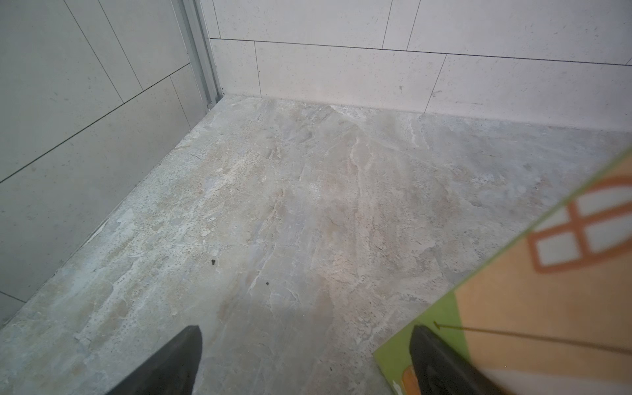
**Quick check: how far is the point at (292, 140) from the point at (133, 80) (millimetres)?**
It's about 212 millimetres.

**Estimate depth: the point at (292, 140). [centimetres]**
Approximately 31 centimetres.

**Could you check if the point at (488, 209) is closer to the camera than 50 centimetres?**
yes

